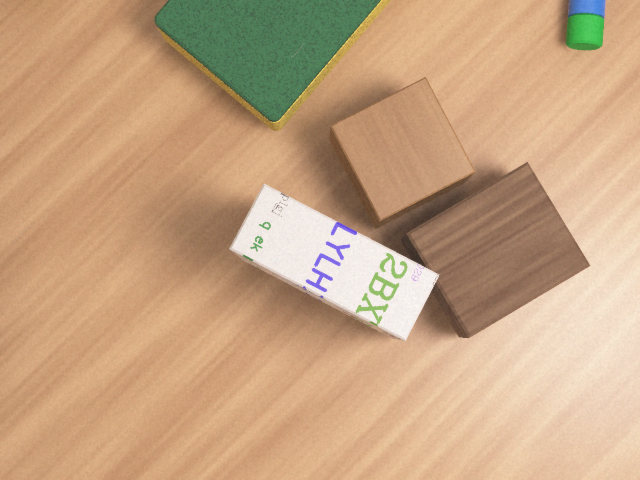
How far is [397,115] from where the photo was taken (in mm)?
516

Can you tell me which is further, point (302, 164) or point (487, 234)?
point (302, 164)

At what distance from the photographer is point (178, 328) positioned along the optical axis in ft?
1.819

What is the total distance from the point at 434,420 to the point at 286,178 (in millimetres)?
125

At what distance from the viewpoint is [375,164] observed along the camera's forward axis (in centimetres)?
51.4

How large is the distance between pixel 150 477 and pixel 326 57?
0.649 ft

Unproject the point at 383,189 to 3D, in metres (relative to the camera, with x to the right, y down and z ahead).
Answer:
(0.026, -0.021, 0.514)

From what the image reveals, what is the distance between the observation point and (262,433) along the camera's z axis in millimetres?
551

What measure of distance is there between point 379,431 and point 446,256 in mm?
89

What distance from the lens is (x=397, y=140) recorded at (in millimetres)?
515

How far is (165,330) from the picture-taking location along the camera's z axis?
0.554 meters

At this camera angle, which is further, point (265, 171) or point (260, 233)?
point (265, 171)

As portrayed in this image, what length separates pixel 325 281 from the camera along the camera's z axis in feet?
1.542

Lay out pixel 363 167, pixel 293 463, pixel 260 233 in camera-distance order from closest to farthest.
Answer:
1. pixel 260 233
2. pixel 363 167
3. pixel 293 463

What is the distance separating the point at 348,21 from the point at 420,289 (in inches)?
5.09

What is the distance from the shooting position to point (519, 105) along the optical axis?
561 millimetres

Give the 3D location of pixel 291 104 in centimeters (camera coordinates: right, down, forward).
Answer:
(-1.2, -5.7, 53.1)
